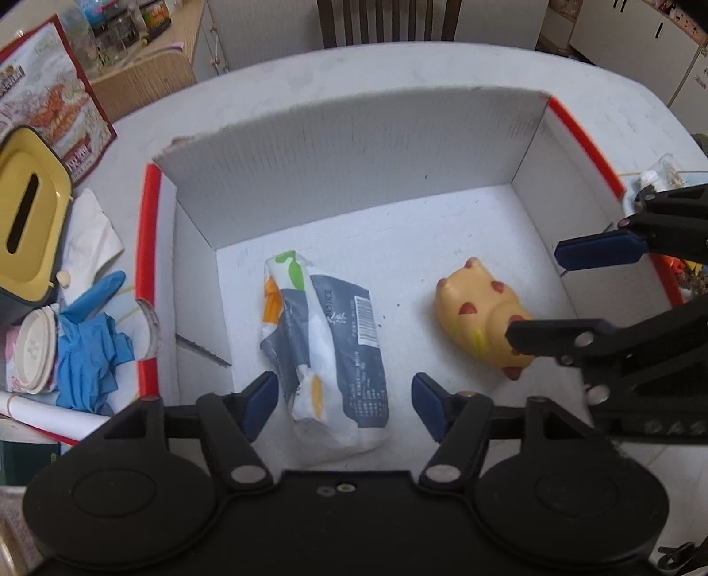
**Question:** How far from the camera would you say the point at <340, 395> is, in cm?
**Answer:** Somewhere near 15.7 centimeters.

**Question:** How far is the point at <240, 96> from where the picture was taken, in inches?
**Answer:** 13.2 inches or so.

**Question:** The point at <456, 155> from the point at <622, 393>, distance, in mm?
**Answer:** Estimated: 203 millimeters.

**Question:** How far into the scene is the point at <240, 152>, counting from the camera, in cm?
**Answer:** The point at <240, 152> sits about 17.6 centimeters away.

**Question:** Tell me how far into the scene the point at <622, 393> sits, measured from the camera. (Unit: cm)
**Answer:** The point at <622, 393> sits about 7.4 centimeters away.

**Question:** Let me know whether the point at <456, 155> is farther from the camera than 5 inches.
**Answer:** Yes

